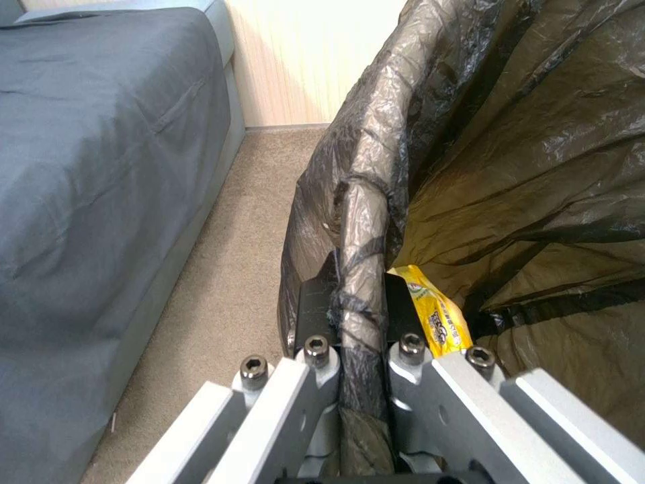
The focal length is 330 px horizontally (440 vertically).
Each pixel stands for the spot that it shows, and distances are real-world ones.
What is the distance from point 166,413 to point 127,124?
0.34 metres

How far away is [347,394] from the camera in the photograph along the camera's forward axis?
99mm

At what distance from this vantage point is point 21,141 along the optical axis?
0.41m

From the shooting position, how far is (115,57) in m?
0.56

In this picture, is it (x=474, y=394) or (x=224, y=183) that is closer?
(x=474, y=394)

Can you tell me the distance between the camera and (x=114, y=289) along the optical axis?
17.58 inches

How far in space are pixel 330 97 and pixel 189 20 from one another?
385 millimetres

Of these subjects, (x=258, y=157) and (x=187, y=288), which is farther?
(x=258, y=157)

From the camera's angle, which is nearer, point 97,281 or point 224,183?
point 97,281

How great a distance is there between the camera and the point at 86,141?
1.386ft

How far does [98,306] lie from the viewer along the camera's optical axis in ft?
1.38

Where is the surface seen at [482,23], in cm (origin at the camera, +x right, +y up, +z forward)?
(7.0, 7.2, 14.2)

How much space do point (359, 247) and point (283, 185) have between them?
730 mm

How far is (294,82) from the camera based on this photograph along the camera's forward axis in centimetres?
90.1

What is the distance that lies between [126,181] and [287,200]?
1.253ft

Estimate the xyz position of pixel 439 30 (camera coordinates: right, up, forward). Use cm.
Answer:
(4.9, 6.6, 13.5)

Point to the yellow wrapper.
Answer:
(437, 323)

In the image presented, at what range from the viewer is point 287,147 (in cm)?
92.4
